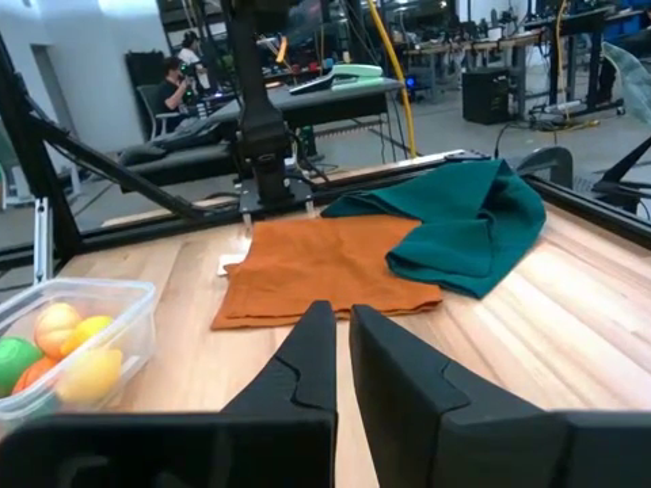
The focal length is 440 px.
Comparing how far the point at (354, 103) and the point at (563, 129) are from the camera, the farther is the point at (563, 129).
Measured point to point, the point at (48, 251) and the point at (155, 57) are 488 cm apart.
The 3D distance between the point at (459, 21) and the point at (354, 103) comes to 415 cm.
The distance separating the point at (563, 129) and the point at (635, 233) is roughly 395 cm.
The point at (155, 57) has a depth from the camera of 479 cm.
